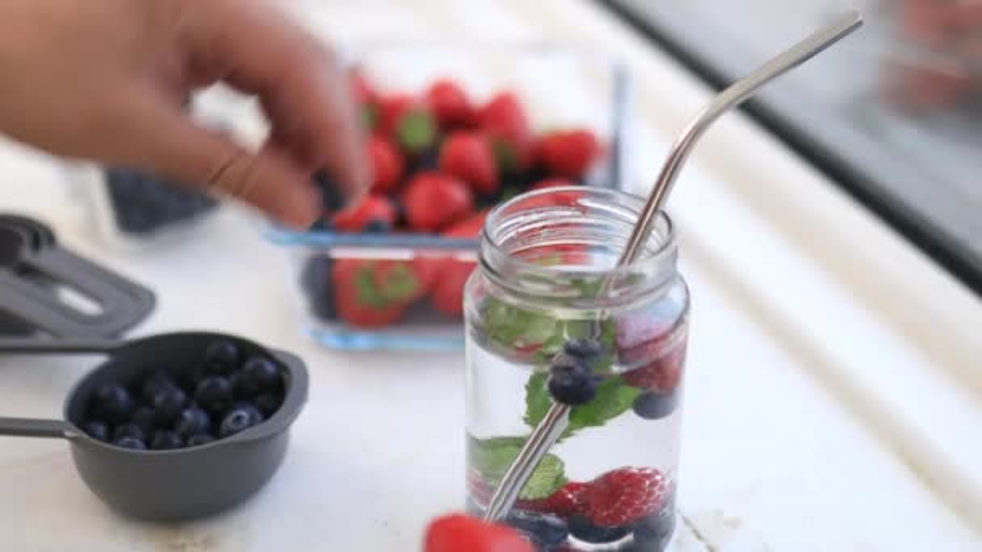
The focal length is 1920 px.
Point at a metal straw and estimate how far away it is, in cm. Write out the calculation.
Position in the image: (645, 230)
Endpoints: (485, 515), (853, 12)
Apparent size = sqrt((853 - 485)^2 + (515 - 12)^2) = 623 px
True size ≈ 19.0 cm
Distance = focal length * true size / apparent size = 1920 * 19.0 / 623 = 58.6 cm
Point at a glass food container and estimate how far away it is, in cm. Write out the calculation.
Position in the image: (441, 263)
Endpoints: (318, 341), (567, 47)
Apparent size = sqrt((567 - 318)^2 + (341 - 47)^2) = 385 px
True size ≈ 15.1 cm
Distance = focal length * true size / apparent size = 1920 * 15.1 / 385 = 75.3 cm
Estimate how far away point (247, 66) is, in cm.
64.4
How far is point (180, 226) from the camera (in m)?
0.827
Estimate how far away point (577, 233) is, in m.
0.638
